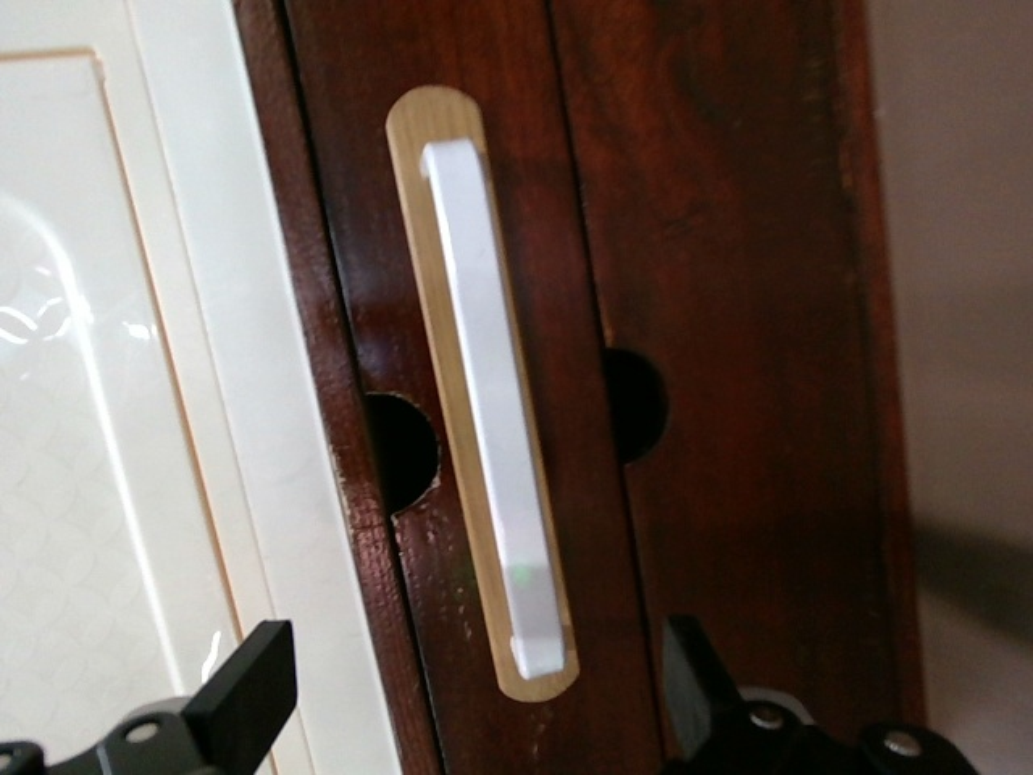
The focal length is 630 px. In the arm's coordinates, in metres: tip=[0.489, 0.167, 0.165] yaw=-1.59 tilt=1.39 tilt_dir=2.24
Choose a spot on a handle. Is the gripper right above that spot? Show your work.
Handle: pixel (491, 418)
Where the gripper would land: (1020, 466)
Error right in the image ~ -0.039 m
Error up in the image ~ 0.021 m
Image right, in the arm's axes = (cos(yaw), sin(yaw)) = (cos(-1.59), sin(-1.59)) = (-0.019, -1.000)
Image up, in the arm's axes = (-sin(yaw), cos(yaw)) = (1.000, -0.019)
Move = error right * image right + error up * image up = -0.039 * (-0.019, -1.000) + 0.021 * (1.000, -0.019) = (0.022, 0.039) m
Goal = tip + move = (0.489, 0.167) + (0.022, 0.039) = (0.511, 0.206) m
Length of the move = sqrt(0.022**2 + 0.039**2) = 0.045 m
Lined up (within 0.02 m)? 0.045 >= 0.02, so no
